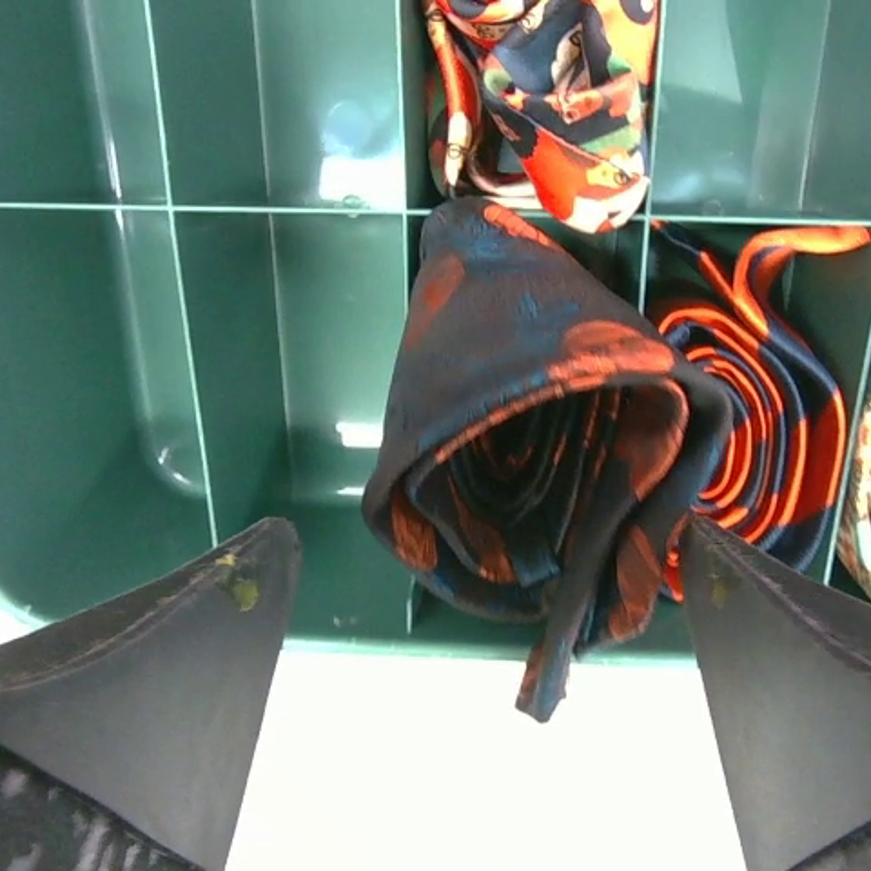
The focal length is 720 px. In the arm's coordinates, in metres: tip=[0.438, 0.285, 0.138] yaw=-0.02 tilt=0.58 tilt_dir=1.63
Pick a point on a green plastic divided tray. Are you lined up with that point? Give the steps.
Green plastic divided tray: pixel (184, 195)
Where the gripper would land: (505, 431)
Offset right in the image ≈ -0.082 m
Offset up in the image ≈ 0.070 m
Image right, in the arm's axes = (cos(yaw), sin(yaw)) = (cos(-0.02), sin(-0.02)) = (1.000, -0.020)
Image up, in the arm's axes = (-sin(yaw), cos(yaw)) = (0.020, 1.000)
Move = offset right × image right + offset up × image up = -0.082 × (1.000, -0.020) + 0.070 × (0.020, 1.000) = (-0.081, 0.072) m
Goal = tip + move = (0.438, 0.285) + (-0.081, 0.072) = (0.357, 0.357) m
Distance to move = √((-0.081)² + 0.072²) = 0.108 m
Lined up (within 0.02 m)? 0.108 ≥ 0.02, so no
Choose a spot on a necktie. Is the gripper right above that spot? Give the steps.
Necktie: pixel (547, 77)
Where the gripper would land: (505, 431)
Offset right in the image ≈ 0.013 m
Offset up in the image ≈ 0.095 m
Image right, in the arm's axes = (cos(yaw), sin(yaw)) = (cos(-0.02), sin(-0.02)) = (1.000, -0.020)
Image up, in the arm's axes = (-sin(yaw), cos(yaw)) = (0.020, 1.000)
Move = offset right × image right + offset up × image up = 0.013 × (1.000, -0.020) + 0.095 × (0.020, 1.000) = (0.015, 0.095) m
Goal = tip + move = (0.438, 0.285) + (0.015, 0.095) = (0.453, 0.380) m
Distance to move = √(0.015² + 0.095²) = 0.096 m
Lined up (within 0.02 m)? 0.096 ≥ 0.02, so no
